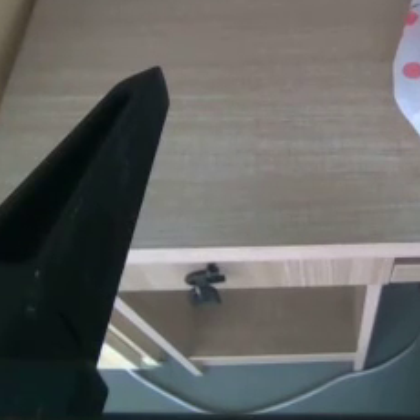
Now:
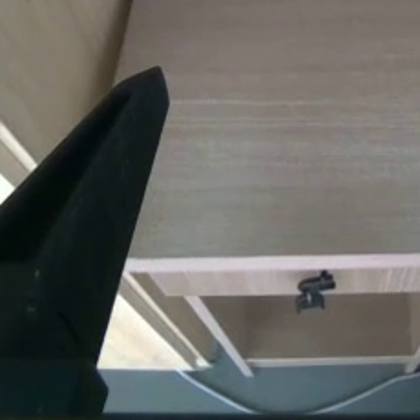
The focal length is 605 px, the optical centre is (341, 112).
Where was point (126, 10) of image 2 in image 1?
[33, 6]
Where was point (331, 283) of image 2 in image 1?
[219, 277]
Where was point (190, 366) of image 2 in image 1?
[135, 364]
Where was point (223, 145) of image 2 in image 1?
hidden
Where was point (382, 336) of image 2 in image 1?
[326, 333]
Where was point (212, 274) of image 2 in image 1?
hidden
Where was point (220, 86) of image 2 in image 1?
[115, 81]
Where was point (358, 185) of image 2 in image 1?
[243, 178]
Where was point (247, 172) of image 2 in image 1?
hidden
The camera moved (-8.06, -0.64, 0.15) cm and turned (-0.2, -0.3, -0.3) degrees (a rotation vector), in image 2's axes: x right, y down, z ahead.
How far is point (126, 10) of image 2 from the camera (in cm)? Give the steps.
Match in image 1: (33, 6)
Lens distortion: small
With the camera's turn undone = (33, 6) rotated by (0.2, 0.3, 0.3) degrees = (37, 3)
Shift in x = 37 - 126 = -89 px
Pixels from centre = 37 - 341 = -304 px
Depth = (focal length * move right - pixels from centre * move ahead) / shift = (605 * (-8.06) - (-304) * 0.15) / (-89) = (-4876.3 - (-45.6)) / (-89) = -4830.7 / (-89) = 54.3 cm
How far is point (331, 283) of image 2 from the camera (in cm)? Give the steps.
Match in image 1: (219, 277)
Lens distortion: small
With the camera's turn undone = (219, 277) rotated by (0.2, 0.3, 0.3) degrees = (222, 274)
Shift in x = 222 - 331 = -109 px
Pixels from centre = 222 - 341 = -119 px
Depth = (focal length * move right - pixels from centre * move ahead) / shift = (605 * (-8.06) - (-119) * 0.15) / (-109) = (-4876.3 - (-17.85)) / (-109) = -4858.45 / (-109) = 44.6 cm
